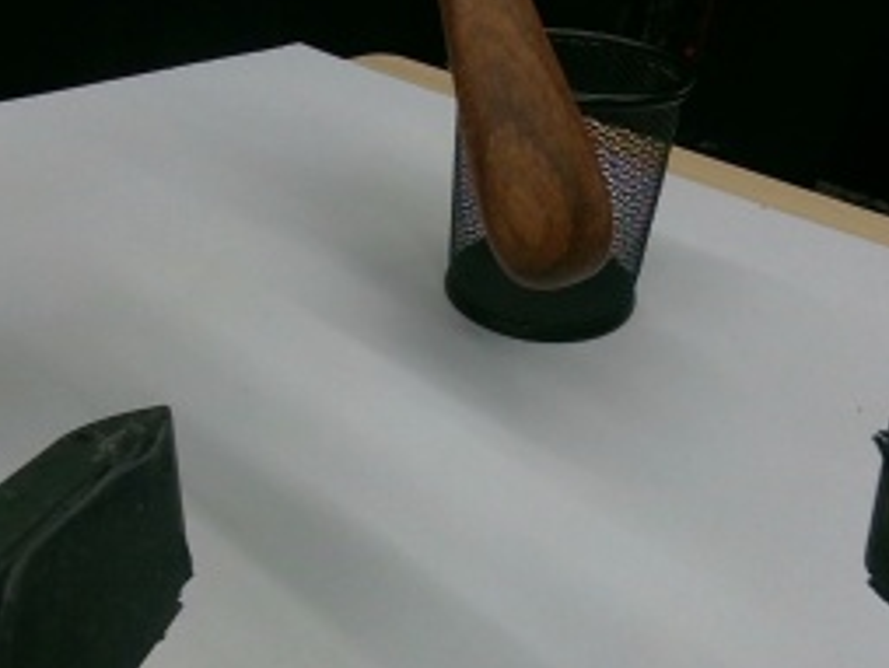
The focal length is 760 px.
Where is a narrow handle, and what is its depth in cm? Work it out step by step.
Pixel: (533, 159)
Edges: (463, 139), (575, 111)
Size in the image = sqrt((575 - 463)^2 + (139 - 111)^2) = 115 px
Real size: about 2.5 cm
Depth = focal length * real size / size in the image = 760 * 2.5 / 115 = 16.5 cm
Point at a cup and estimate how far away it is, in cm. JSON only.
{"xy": [624, 78], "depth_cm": 28.9}
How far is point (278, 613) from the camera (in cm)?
19.9
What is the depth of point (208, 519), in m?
0.22
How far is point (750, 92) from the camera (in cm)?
161.0
